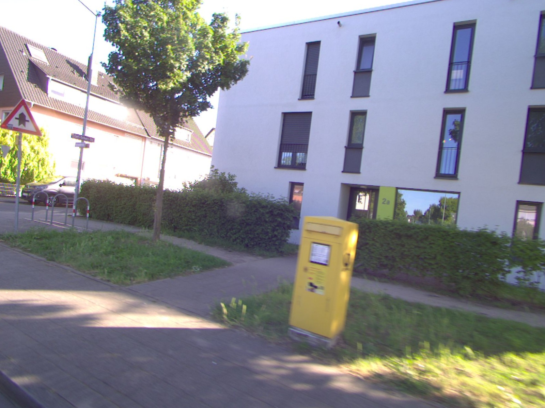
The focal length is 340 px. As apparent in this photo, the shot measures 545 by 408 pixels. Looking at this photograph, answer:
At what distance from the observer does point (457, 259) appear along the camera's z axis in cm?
703

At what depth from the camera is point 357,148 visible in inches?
506

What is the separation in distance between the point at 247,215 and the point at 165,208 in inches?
138

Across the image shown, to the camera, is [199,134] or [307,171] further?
[199,134]

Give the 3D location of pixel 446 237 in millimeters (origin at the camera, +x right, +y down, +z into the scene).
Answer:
(3750, 699, 7188)

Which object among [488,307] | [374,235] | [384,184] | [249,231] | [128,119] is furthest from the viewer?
[128,119]

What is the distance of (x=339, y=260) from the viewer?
3481mm

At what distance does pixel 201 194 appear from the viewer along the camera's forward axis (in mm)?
11046

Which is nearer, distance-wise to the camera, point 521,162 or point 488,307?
point 488,307

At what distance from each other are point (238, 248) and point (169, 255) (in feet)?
9.67

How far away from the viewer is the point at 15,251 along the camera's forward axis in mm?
6492

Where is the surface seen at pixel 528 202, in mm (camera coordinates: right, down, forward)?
(7921, -46, 10339)

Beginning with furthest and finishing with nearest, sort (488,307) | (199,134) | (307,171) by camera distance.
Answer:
(199,134) → (307,171) → (488,307)

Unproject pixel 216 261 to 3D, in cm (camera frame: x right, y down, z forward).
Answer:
(-118, 119, 711)

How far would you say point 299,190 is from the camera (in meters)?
14.2

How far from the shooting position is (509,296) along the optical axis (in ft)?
24.7

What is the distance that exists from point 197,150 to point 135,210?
29.0 metres

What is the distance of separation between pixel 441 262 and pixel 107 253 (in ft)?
23.0

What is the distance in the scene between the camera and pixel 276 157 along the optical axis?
573 inches

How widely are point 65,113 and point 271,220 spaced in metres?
25.3

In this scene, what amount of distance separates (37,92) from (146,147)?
10.4 meters

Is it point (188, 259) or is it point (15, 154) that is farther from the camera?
point (15, 154)

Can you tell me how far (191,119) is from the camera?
320 inches
